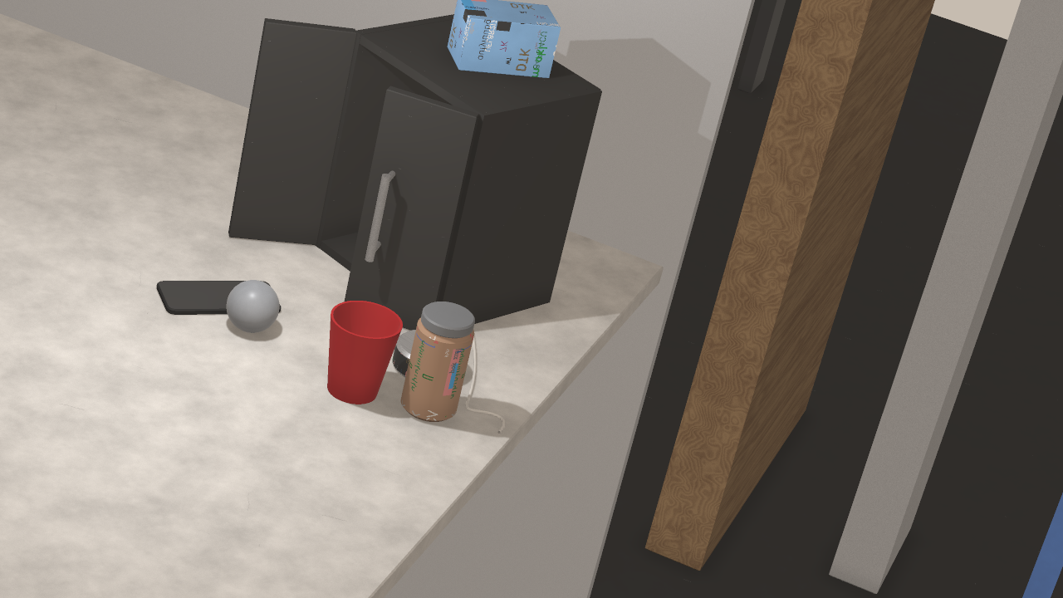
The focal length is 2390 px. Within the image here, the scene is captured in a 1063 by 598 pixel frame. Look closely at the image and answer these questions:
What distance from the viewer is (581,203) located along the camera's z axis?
3.486 meters

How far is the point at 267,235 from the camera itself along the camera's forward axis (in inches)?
127.07

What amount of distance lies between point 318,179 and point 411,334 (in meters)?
0.296

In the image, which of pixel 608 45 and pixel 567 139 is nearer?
pixel 567 139

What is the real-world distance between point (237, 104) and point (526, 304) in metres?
0.643

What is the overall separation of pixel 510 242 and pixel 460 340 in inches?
11.29

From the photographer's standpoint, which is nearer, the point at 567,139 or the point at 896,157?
the point at 567,139

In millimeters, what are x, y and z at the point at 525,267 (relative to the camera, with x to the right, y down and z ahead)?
(-8, -41, 3176)

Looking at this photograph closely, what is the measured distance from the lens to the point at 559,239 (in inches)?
125.90

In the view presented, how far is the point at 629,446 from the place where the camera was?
3.626 metres

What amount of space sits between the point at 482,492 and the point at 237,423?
0.971 m

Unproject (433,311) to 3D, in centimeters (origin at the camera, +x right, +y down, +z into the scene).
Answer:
(-11.8, 1.5, 288.5)

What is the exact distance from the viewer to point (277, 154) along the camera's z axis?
3.167m

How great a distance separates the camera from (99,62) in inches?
142.06

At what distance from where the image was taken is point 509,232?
3.114 meters

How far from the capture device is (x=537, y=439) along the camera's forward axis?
3.674 metres

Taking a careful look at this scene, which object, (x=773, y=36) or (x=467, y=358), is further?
(x=773, y=36)
